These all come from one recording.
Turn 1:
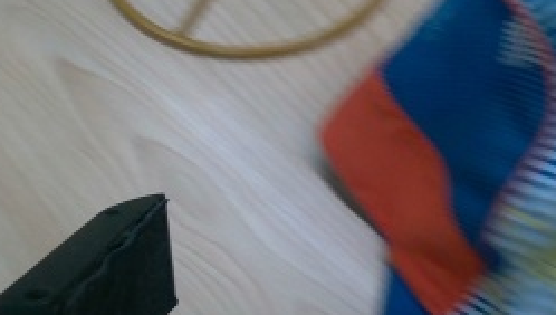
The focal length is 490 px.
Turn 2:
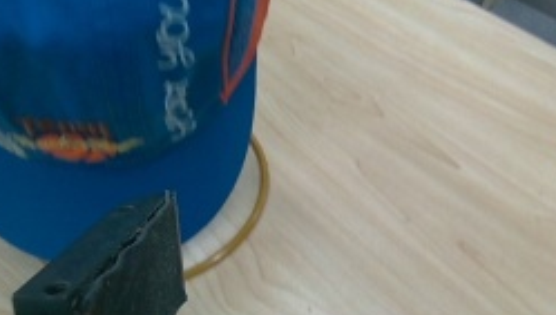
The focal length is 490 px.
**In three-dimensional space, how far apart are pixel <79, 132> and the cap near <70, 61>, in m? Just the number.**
0.034

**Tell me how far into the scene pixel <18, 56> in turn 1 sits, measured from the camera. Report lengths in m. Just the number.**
0.236

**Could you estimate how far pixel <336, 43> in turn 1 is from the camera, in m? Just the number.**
0.233

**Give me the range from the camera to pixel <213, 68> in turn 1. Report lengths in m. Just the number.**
0.229

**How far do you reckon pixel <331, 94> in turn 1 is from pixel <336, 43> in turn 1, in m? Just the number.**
0.029

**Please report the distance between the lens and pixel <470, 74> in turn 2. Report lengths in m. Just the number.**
0.409

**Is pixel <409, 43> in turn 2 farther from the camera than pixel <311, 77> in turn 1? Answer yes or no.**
yes

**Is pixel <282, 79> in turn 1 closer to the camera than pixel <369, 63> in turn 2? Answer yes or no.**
yes

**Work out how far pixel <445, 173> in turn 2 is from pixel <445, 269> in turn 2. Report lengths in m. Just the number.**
0.078

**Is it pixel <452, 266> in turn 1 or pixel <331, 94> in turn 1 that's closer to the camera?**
pixel <452, 266> in turn 1

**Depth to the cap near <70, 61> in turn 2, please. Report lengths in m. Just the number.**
0.159

